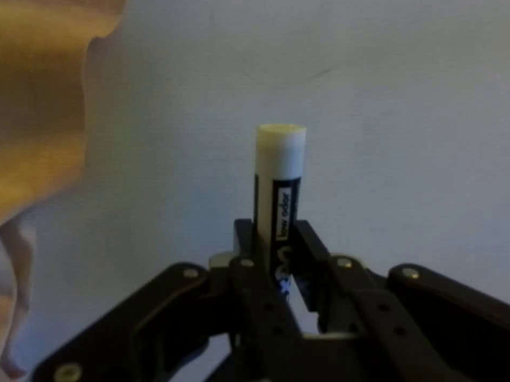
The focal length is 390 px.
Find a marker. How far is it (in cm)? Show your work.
Pixel: (279, 162)
Edges: (254, 207), (296, 210)
Apparent size = √((296 - 254)² + (210 - 207)²) = 42 px
Real size ≈ 1.7 cm
Distance from the camera = focal length · real size / apparent size = 390 · 1.7 / 42 = 15.8 cm
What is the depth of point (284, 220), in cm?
15.3
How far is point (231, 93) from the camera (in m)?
0.190
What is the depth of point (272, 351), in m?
0.081
